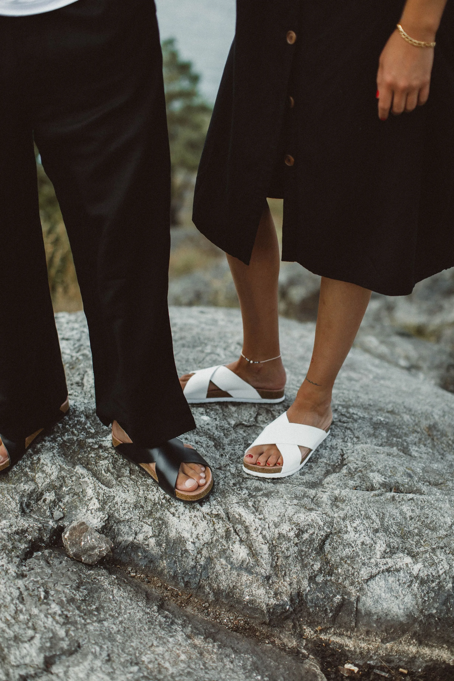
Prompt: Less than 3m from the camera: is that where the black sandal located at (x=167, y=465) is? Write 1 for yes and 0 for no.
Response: 1

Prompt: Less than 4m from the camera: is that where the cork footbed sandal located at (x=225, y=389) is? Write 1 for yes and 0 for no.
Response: 1

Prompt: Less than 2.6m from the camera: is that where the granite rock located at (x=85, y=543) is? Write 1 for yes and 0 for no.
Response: 1

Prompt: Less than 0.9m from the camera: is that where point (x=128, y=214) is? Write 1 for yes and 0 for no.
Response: 0

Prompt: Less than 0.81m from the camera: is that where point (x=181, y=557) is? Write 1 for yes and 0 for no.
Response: 0

